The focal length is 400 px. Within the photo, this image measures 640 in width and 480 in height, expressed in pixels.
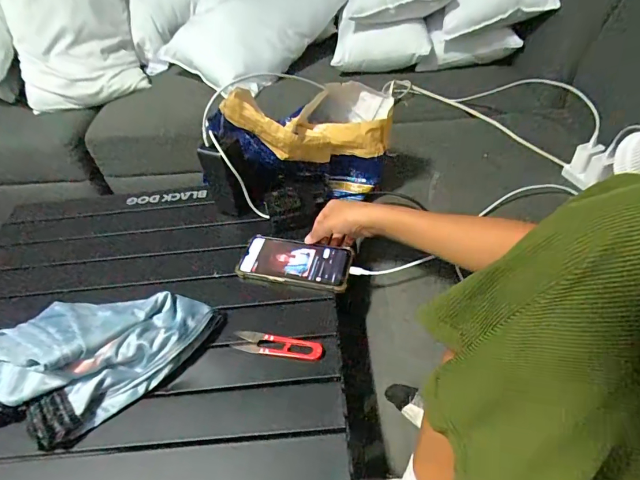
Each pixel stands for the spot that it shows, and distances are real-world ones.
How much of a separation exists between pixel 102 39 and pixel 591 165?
4.128 ft

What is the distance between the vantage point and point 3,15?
1031 mm

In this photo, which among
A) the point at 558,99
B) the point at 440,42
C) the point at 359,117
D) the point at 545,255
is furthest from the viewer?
the point at 440,42

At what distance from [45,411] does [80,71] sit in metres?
1.017

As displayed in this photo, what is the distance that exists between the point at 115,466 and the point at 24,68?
1113 mm

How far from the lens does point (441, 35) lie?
1039 mm

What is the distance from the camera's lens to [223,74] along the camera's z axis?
3.689 feet

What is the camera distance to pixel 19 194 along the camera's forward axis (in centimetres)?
122.6

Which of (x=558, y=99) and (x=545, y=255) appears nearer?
(x=545, y=255)

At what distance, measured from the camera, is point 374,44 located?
1066mm

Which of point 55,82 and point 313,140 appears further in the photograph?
point 55,82

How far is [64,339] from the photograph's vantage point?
46.2cm

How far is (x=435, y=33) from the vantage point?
1.051 m

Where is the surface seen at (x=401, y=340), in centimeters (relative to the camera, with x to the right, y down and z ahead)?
(11.6, 14.2, 56.4)

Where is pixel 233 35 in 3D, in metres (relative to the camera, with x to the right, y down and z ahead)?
(-0.235, -0.555, 1.081)

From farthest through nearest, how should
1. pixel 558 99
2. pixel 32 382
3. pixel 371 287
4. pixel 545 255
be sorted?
1. pixel 558 99
2. pixel 371 287
3. pixel 32 382
4. pixel 545 255

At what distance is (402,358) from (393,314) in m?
0.065

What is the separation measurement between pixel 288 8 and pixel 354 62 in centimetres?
25.1

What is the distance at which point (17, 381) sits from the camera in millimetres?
458

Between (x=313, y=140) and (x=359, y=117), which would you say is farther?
(x=359, y=117)

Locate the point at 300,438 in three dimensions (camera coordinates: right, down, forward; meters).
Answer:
(-0.021, 0.216, 0.433)

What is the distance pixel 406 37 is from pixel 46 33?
3.146ft

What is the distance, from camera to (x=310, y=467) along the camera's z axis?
415 mm
